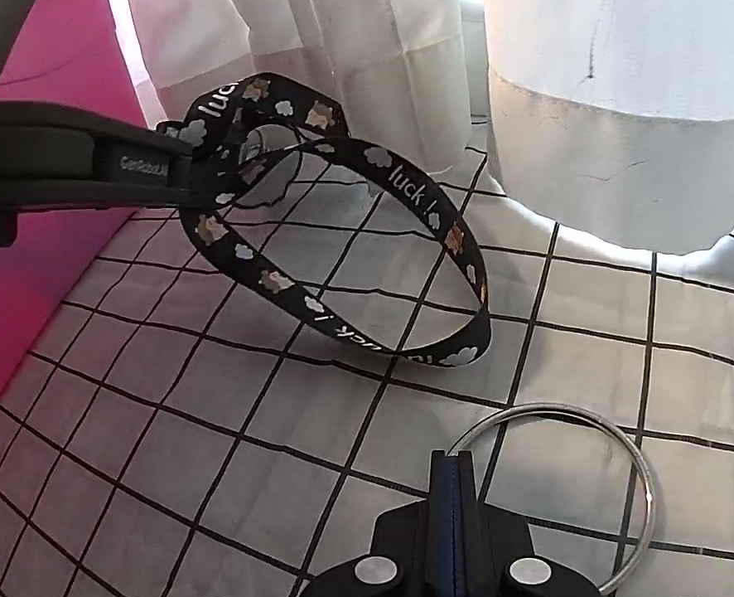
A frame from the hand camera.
> What's the camera depth reading for the spot at (x=568, y=281) in mm?
~207 mm
> What's the camera depth reading for the spot at (x=649, y=434) in mm?
~154 mm
> What's the camera depth reading for the spot at (x=222, y=309) in mm?
~247 mm
> What's the camera depth reading for the spot at (x=445, y=468) in mm?
~107 mm
